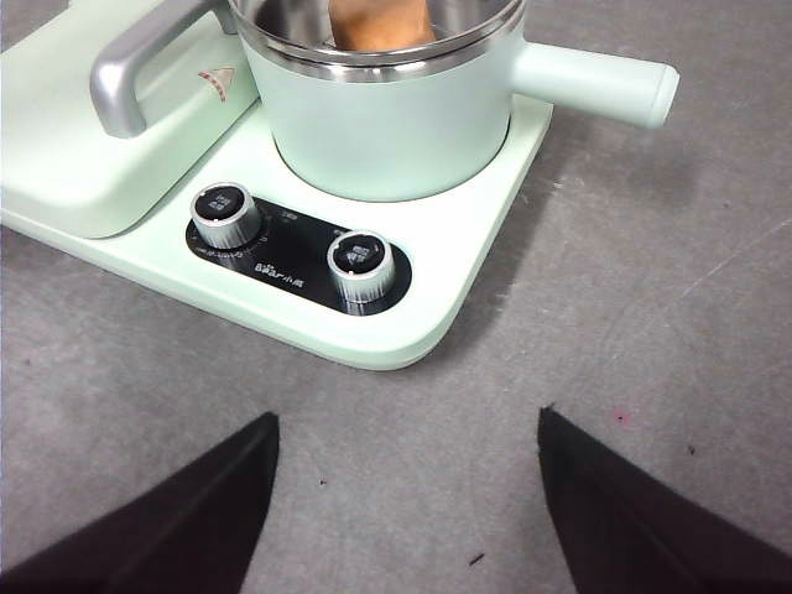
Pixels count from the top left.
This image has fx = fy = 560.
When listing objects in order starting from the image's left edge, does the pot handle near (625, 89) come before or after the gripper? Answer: after
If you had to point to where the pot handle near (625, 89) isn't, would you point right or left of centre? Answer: left
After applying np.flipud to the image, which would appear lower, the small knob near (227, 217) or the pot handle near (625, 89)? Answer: the pot handle
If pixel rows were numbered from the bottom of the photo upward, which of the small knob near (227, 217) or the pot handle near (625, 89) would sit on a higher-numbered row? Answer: the pot handle
